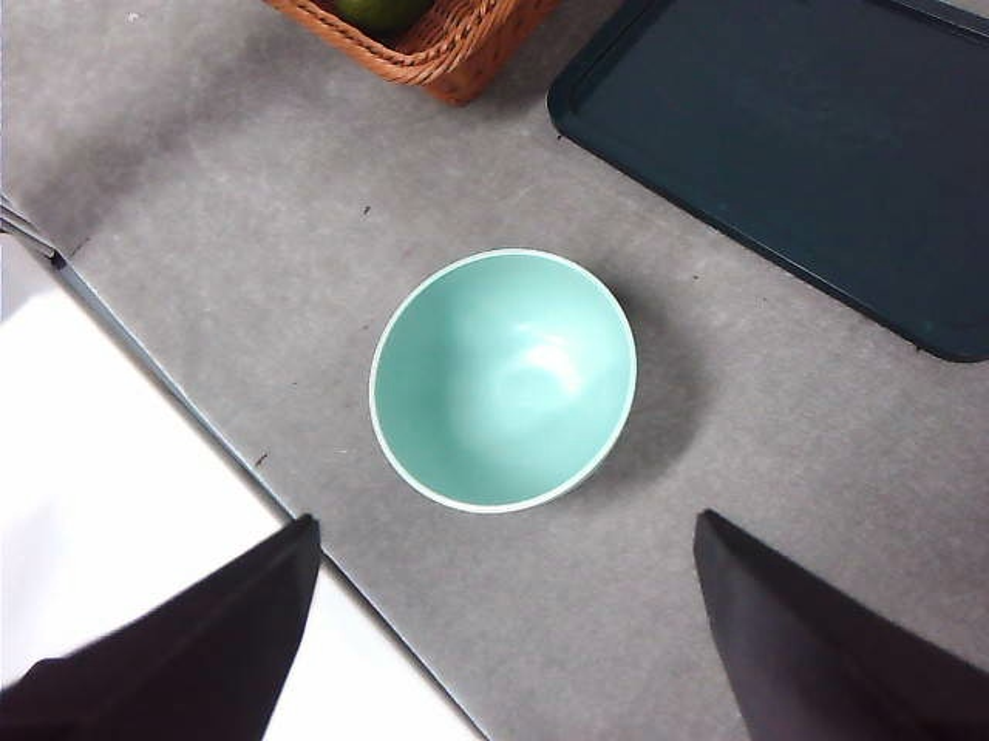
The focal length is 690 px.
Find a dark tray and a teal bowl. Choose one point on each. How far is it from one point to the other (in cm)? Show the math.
Dark tray: at (802, 141), depth ≈ 35.7 cm
Teal bowl: at (504, 382), depth ≈ 35.0 cm
Offset in the image plane ≈ 19.5 cm
Depth offset = 35.7 - 35.0 = 0.7 cm
Total distance = sqrt(offset in the image plane^2 + depth offset^2) = sqrt(19.5^2 + 0.7^2) = 19.5 cm
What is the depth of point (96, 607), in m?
0.374
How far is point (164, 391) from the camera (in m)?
0.414
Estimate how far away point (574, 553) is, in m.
0.320
